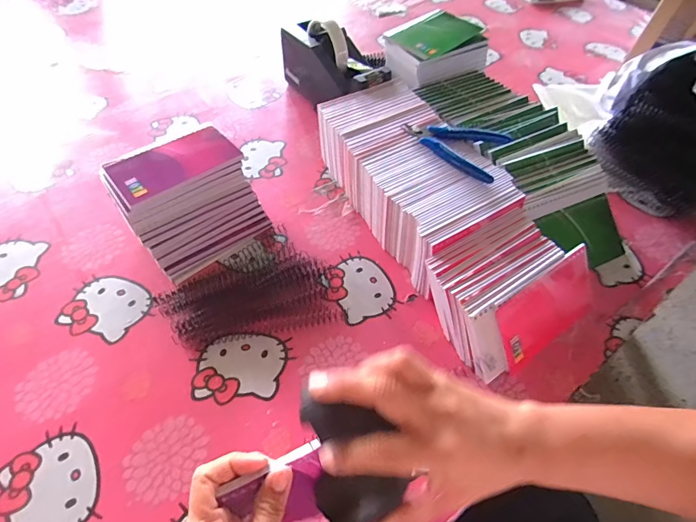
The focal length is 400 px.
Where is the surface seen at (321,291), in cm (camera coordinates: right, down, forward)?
(-2.9, 3.4, 43.8)

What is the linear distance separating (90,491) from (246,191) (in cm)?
31.6

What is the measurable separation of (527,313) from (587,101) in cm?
43.9

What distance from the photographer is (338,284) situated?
1.468 ft

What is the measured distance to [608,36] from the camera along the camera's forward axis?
2.731ft

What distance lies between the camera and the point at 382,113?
1.678ft

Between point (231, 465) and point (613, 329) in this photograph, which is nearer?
point (231, 465)

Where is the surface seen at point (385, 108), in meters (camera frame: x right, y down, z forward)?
(0.048, -0.196, 0.516)

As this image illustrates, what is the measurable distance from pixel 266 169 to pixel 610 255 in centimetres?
44.6

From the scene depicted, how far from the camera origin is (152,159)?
441 mm

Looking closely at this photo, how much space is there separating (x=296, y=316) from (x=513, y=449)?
237mm

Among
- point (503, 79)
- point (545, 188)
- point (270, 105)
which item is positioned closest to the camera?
point (545, 188)

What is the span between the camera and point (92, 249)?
1.515ft

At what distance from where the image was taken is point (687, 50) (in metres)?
0.552

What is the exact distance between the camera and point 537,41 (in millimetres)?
792

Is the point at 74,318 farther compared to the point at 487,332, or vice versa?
the point at 74,318

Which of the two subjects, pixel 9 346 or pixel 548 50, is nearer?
pixel 9 346

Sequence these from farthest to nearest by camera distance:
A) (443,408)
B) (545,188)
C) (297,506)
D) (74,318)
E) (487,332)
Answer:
(545,188) → (74,318) → (487,332) → (297,506) → (443,408)

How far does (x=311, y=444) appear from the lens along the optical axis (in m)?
0.279

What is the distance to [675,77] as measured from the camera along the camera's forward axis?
55.9 centimetres

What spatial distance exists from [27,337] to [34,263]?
3.76 inches

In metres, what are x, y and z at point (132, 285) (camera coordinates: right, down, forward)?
(-0.235, 0.027, 0.437)

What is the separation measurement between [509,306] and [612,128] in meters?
0.388
